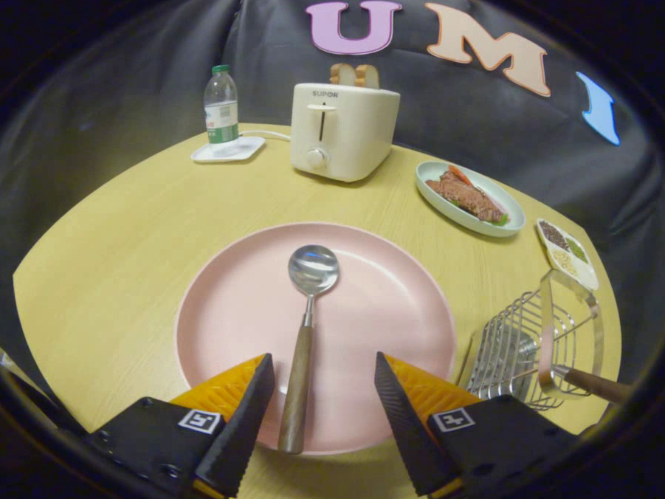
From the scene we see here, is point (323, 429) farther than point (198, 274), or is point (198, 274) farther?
point (198, 274)

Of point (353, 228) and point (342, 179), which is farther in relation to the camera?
point (342, 179)

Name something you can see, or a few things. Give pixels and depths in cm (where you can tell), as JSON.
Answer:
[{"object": "cream toaster", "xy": [340, 133], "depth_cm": 28.6}, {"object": "wooden handle", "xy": [594, 385]}, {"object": "pink plate", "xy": [238, 314], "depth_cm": 17.7}, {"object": "wire cutlery holder", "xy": [529, 348]}, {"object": "water bottle", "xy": [221, 108]}, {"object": "spoon", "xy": [305, 336], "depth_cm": 15.7}]

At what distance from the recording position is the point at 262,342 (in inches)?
6.44

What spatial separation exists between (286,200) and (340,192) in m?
0.080

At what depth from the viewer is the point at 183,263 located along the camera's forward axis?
0.220 m

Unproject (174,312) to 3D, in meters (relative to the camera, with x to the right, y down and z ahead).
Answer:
(-0.143, 0.063, 0.177)

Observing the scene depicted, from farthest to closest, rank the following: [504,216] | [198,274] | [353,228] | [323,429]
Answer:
[504,216] > [353,228] > [198,274] > [323,429]

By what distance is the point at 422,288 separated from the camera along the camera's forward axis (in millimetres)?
195

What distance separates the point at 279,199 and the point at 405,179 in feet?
0.736

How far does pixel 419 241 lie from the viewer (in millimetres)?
277

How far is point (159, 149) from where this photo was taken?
2.125 feet

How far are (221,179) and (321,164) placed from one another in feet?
0.542

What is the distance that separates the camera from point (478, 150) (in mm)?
504

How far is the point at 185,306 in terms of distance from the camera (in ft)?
0.491

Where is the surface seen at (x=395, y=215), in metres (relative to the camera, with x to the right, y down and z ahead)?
(0.083, -0.053, 0.311)

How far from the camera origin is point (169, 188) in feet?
1.069

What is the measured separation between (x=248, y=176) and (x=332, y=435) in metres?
0.396
